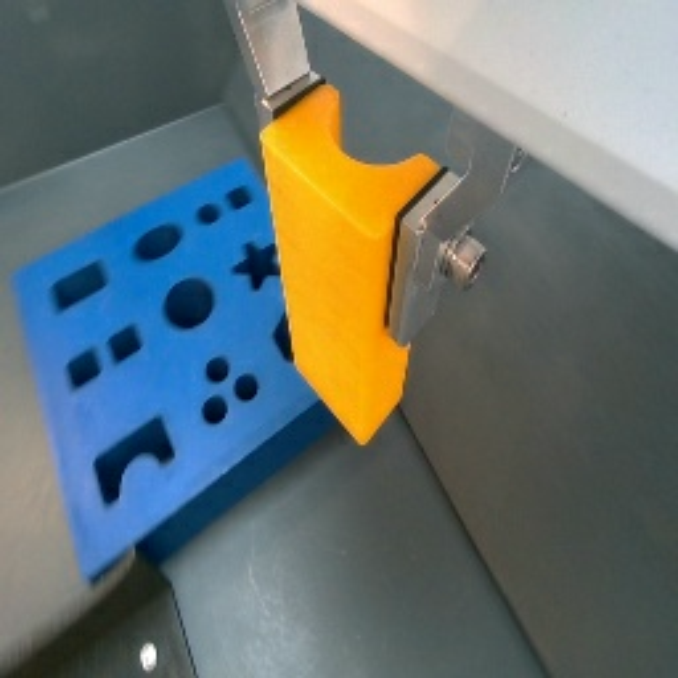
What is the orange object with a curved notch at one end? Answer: A shaped block
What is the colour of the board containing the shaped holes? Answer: Blue
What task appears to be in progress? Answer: Inserting a shape into its matching hole
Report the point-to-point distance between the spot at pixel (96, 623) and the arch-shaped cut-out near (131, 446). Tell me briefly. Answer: Approximately 8.8 cm.
